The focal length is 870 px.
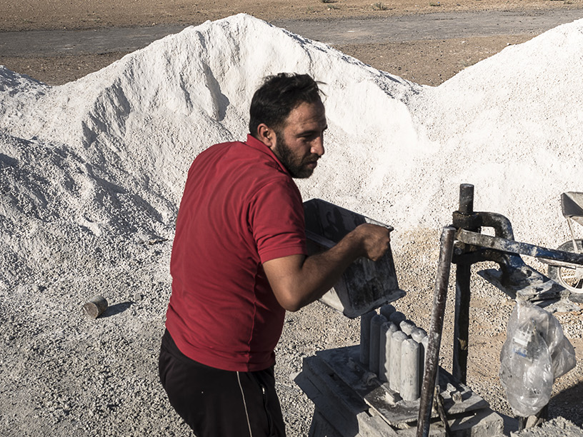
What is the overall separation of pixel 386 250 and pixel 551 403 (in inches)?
93.9

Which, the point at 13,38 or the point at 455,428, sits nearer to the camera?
the point at 455,428

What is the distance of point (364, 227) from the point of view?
230 cm

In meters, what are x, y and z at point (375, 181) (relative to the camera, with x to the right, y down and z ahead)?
(0.70, -0.31, 7.21)

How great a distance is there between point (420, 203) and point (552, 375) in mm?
4139

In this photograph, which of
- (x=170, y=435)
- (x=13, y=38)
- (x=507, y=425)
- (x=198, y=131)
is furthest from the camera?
(x=13, y=38)

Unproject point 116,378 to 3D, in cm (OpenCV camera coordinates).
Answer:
(-92, 84, 457)

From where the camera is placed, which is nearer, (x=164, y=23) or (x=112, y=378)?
(x=112, y=378)

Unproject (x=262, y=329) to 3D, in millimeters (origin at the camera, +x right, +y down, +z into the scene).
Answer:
(-85, 323, 2535)

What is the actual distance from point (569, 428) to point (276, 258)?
0.88 meters

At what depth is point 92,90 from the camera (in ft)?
24.7

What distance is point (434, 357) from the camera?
228 cm

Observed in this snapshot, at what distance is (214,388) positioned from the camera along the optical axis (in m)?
2.52

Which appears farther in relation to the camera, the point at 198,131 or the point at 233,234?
the point at 198,131

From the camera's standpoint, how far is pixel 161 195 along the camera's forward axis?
709 centimetres

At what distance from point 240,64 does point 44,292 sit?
3.32 metres

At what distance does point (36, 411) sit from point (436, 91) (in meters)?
5.10

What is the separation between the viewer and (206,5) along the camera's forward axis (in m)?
17.8

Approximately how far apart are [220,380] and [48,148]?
4.83m

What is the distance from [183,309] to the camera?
2573 millimetres

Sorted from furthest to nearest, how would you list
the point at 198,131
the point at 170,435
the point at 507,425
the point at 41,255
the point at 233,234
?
the point at 198,131
the point at 41,255
the point at 170,435
the point at 507,425
the point at 233,234

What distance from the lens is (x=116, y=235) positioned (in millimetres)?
6295

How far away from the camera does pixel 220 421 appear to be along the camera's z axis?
2558mm
